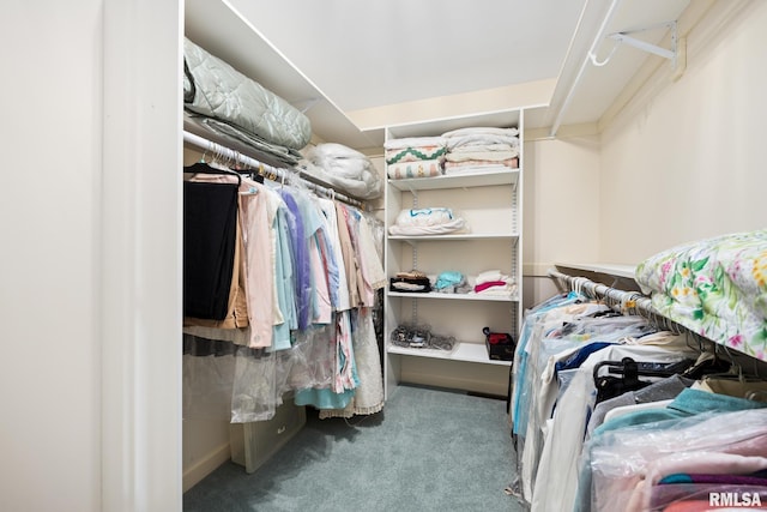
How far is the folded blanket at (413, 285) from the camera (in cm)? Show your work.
Opposite edges: (389, 284), (430, 285)
Actual size ≈ 29.2 cm
Size in pixels = √((430 − 389)² + (285 − 284)²) = 41 px
Focal length ≈ 290 px
Distance from the camera = focal length × actual size / size in pixels = 290 × 29.2 / 41 = 206.5 cm
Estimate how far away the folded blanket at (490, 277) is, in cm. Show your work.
Opposite edges: (474, 280), (507, 276)
Actual size ≈ 23.5 cm
Size in pixels = √((507 − 474)² + (280 − 276)²) = 33 px
Distance from the camera = focal length × actual size / size in pixels = 290 × 23.5 / 33 = 206.5 cm
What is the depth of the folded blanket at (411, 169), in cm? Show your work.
Opposite edges: (386, 171), (442, 167)
Actual size ≈ 37.9 cm
Size in pixels = √((442 − 386)² + (171 − 167)²) = 56 px
Distance from the camera = focal length × actual size / size in pixels = 290 × 37.9 / 56 = 196.3 cm
